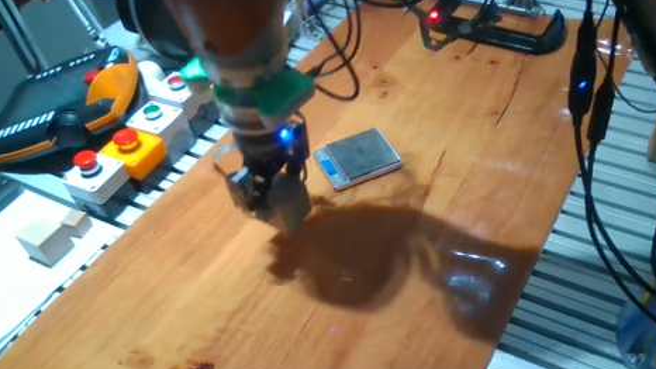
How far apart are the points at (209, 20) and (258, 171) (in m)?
0.246
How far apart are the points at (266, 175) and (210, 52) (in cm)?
21.3
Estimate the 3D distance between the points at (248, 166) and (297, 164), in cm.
9.1
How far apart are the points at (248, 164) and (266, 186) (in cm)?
4.4
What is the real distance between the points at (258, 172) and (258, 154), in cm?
3.8
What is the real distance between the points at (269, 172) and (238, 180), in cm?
4.5
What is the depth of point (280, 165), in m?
0.895
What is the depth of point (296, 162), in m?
0.915
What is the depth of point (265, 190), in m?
0.879
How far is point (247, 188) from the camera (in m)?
0.848
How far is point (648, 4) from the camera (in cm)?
49.5
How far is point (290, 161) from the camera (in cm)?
90.1
